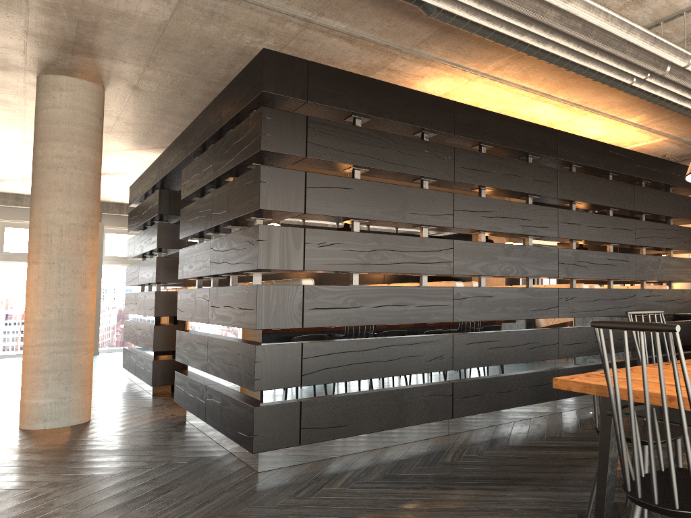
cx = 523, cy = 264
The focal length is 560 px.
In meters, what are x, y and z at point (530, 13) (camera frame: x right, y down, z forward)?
(0.04, -1.41, 3.15)

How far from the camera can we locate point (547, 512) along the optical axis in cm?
289

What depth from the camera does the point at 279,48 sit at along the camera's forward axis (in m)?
4.48

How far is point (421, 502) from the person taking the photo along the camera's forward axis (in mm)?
3040

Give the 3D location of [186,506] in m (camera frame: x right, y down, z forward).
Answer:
(-1.79, 1.29, 3.00)

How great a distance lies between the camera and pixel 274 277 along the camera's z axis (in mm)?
9206

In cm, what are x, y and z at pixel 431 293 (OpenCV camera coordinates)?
(-73, 23, 443)

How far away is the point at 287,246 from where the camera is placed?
3710mm

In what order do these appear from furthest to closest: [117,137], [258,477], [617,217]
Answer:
[117,137]
[617,217]
[258,477]

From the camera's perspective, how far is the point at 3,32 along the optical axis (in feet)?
13.7

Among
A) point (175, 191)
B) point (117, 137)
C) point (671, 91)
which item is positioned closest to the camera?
point (671, 91)

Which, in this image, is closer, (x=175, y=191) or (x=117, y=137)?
(x=175, y=191)

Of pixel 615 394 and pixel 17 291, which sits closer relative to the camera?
pixel 615 394

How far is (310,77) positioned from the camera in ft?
12.7

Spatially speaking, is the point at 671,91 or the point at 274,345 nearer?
the point at 274,345

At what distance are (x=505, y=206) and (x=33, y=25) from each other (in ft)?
12.3

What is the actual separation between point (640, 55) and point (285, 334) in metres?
3.01

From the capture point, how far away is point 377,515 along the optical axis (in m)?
2.86

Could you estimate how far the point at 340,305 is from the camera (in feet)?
12.9

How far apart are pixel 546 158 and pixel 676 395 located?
391cm

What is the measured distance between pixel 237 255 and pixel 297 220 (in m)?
6.07

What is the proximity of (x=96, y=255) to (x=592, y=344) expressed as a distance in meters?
4.78

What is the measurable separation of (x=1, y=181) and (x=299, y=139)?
9.19 metres
